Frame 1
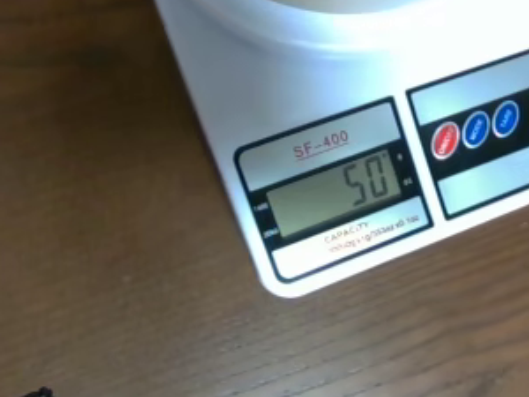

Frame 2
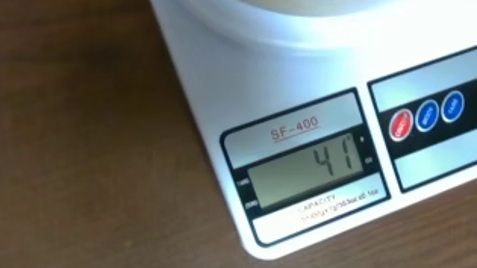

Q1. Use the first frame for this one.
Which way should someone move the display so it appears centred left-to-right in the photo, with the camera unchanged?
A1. left

